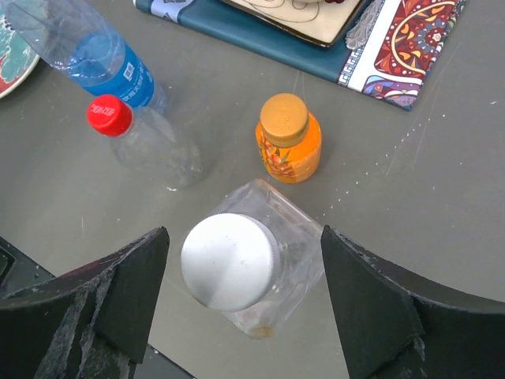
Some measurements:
TCP to the orange juice bottle along tool axis ... 11.5 cm
jaw tip to the white cap distance ... 2.7 cm
the orange juice bottle horizontal side vs hand ... right
